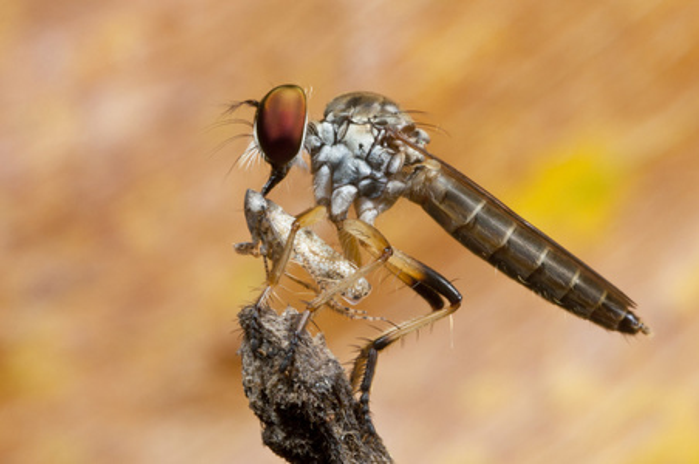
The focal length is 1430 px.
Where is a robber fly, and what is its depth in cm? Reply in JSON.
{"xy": [404, 169], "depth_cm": 4.6}
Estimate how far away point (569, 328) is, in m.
0.048
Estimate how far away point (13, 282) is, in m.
0.047
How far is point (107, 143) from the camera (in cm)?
4.8
